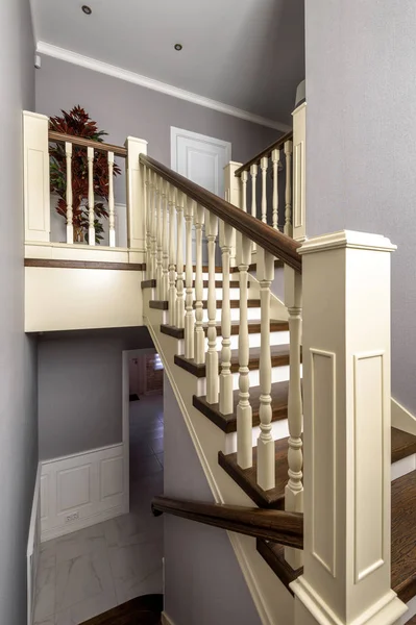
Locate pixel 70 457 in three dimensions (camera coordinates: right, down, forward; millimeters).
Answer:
(-1366, 1444, 3164)

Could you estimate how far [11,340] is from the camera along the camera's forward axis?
1305 mm

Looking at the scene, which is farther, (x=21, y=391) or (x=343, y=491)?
(x=21, y=391)

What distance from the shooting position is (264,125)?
414 centimetres

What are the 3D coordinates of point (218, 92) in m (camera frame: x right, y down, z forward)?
(0.12, -2.50, 3.61)

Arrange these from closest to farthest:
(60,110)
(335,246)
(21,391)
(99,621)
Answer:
(335,246), (21,391), (99,621), (60,110)

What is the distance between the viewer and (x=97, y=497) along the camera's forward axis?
328cm

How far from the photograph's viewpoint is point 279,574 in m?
0.94

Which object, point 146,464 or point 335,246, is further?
point 146,464

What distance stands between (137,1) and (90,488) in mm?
4390

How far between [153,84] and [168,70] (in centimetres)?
23

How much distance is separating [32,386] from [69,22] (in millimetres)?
3082

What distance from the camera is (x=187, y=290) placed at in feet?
5.05

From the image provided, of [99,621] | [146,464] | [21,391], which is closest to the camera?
[21,391]

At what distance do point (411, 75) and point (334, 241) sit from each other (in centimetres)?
134

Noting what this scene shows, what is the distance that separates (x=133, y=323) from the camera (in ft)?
7.15

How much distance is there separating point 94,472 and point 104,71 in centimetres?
406

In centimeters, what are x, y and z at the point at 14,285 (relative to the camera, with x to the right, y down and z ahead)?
(-86, -12, 142)

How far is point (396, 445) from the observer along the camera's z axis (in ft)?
4.16

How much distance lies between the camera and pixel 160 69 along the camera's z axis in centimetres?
328

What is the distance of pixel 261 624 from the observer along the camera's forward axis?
1.12m

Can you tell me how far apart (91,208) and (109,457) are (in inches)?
102

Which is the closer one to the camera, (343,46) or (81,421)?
(343,46)
